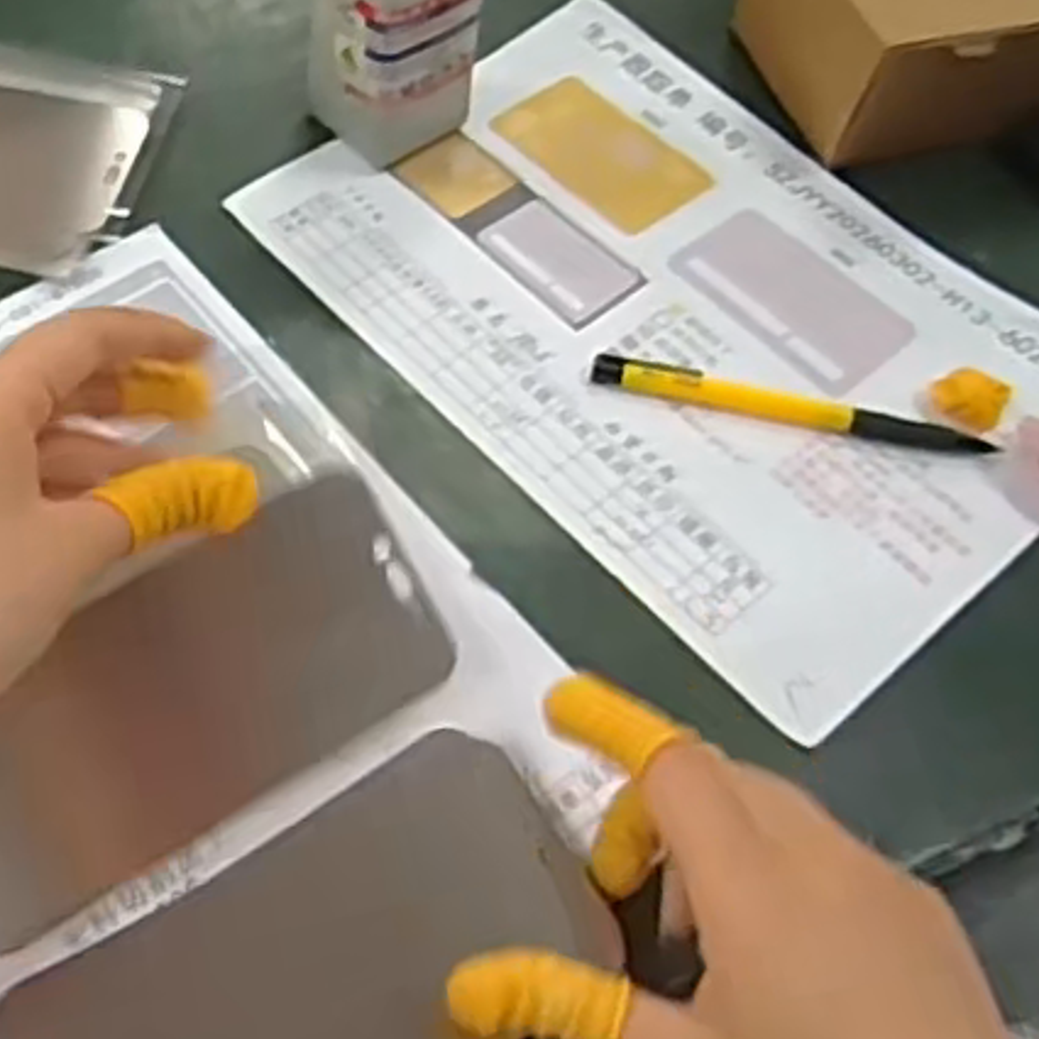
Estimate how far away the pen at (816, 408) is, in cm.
49.0
